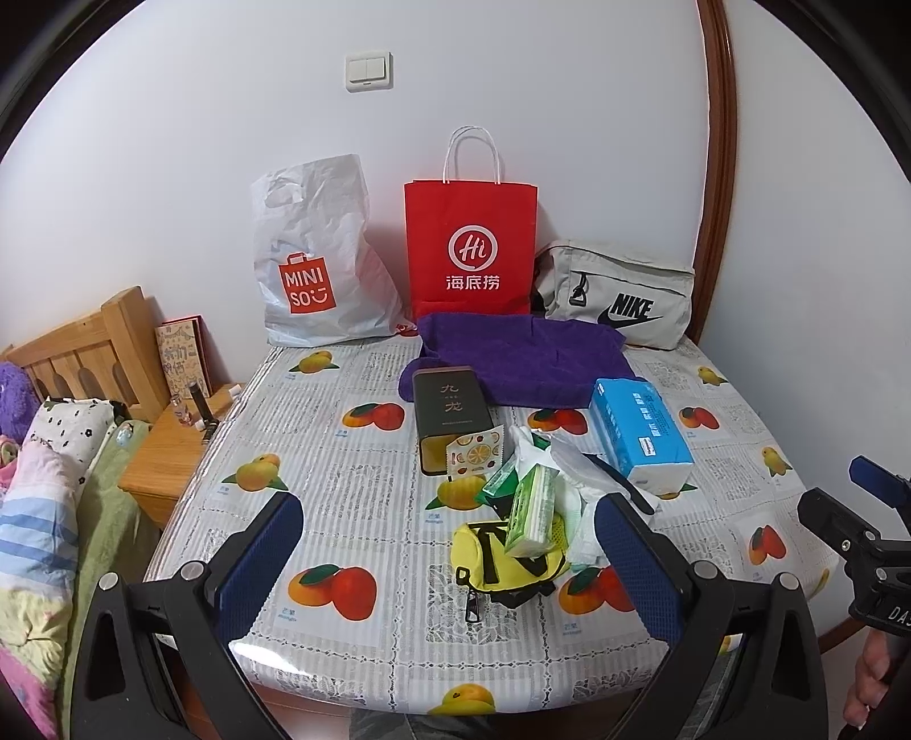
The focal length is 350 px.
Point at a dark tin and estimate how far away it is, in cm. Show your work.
Location: (450, 416)
Endpoints: (416, 423), (490, 416)
Size in the image = sqrt((490 - 416)**2 + (423 - 416)**2) = 74 px
Physical size ~ 8.0 cm
Depth = focal length * physical size / size in the image = 350 * 8.0 / 74 = 37.8 cm
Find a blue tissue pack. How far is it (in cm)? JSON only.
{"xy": [638, 436], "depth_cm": 35.0}
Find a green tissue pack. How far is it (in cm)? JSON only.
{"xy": [533, 513], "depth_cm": 26.6}
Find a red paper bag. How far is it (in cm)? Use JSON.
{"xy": [470, 251], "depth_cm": 57.5}
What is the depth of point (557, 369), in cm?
54.1
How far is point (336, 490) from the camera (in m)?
0.36
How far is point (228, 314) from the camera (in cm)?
72.0
